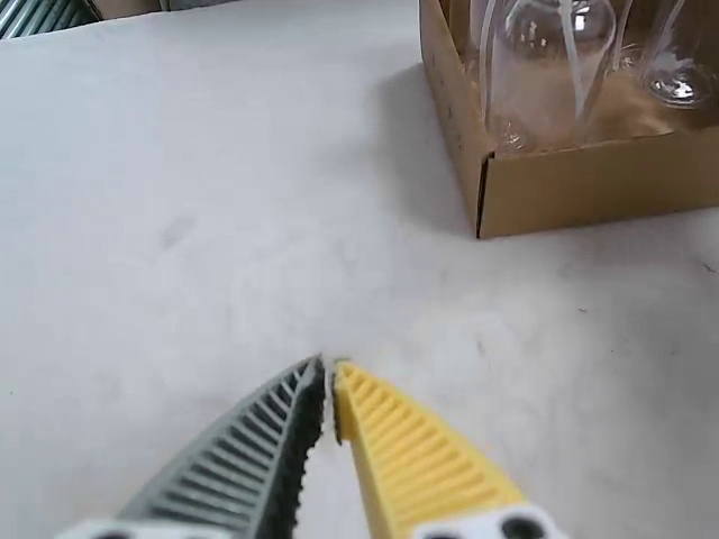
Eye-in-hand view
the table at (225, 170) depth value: 0.35 meters.
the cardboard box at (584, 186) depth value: 0.26 meters.
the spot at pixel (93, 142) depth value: 0.38 meters.
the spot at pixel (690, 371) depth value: 0.24 meters.
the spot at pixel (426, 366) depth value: 0.25 meters.
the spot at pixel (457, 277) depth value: 0.28 meters.
